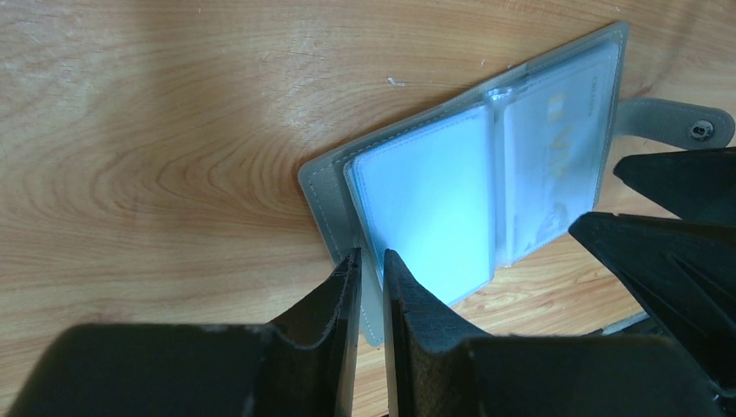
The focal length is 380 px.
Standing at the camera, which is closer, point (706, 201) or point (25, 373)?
point (25, 373)

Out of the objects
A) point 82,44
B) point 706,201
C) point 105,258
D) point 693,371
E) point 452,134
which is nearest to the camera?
point 693,371

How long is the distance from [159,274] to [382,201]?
0.258ft

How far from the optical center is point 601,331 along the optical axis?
343mm

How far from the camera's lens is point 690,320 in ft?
0.486

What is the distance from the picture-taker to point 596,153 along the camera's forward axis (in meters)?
0.184

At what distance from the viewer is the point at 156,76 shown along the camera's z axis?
3.79 inches

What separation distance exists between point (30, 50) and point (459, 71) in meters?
0.123

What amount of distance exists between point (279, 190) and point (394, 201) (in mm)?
41

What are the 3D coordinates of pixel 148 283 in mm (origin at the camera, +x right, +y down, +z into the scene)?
(-74, 23, 122)

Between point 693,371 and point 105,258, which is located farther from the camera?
point 105,258

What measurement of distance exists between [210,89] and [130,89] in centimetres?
1.9

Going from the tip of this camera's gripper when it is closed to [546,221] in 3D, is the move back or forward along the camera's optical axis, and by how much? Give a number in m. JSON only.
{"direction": "forward", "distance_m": 0.042}

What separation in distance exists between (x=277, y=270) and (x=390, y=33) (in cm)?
9.3

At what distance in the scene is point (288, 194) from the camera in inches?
5.12

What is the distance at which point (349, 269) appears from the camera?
117 millimetres

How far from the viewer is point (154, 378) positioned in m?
0.030

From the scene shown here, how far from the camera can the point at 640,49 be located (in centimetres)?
18.1

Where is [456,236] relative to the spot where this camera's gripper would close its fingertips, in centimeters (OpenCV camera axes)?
(3.7, -0.7, 1.5)

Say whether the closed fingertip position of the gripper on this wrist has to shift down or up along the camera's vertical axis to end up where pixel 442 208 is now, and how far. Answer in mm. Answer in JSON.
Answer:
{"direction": "up", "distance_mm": 19}

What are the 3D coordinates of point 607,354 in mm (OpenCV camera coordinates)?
(20, 12, 32)

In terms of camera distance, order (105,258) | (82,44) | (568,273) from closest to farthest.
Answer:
(82,44) < (105,258) < (568,273)

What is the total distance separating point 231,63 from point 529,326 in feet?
0.841

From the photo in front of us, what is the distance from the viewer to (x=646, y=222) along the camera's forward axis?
0.474ft

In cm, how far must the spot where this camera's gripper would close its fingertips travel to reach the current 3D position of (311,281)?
2.6

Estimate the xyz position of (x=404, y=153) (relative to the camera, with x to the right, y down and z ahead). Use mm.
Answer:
(10, -21, 132)
